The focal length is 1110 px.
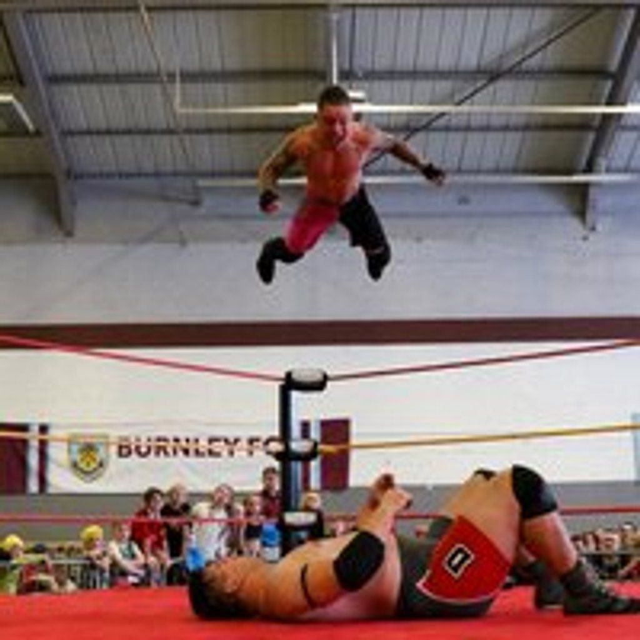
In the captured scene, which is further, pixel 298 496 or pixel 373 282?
pixel 373 282

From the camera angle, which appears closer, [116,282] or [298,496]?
[298,496]

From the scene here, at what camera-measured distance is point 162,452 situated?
9.71m

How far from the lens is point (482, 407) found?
9789 millimetres

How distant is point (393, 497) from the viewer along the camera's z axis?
7.84ft

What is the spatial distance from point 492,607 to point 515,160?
784 cm

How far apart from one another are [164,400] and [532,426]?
3242mm

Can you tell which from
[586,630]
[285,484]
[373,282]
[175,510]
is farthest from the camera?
[373,282]

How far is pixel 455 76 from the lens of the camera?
9.17m

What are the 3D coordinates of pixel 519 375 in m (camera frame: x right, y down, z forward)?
(1.76, 0.49, 9.83)

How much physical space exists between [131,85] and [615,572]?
5.50m

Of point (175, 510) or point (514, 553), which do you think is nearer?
point (514, 553)

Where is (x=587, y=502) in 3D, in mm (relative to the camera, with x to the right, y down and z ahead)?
(2308, 1575, 9586)

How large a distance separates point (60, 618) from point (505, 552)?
1.16 m

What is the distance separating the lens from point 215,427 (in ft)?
32.0

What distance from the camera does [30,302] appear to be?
1025cm

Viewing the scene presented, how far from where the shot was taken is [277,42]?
884 centimetres

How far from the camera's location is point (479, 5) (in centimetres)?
838

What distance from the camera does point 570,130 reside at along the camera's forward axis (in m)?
9.81

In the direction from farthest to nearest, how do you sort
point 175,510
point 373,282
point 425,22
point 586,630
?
point 373,282
point 425,22
point 175,510
point 586,630

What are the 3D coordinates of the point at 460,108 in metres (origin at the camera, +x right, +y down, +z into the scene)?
(1.13, -1.70, 8.96)

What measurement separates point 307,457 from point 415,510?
621 centimetres

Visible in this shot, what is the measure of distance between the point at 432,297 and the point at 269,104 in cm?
234
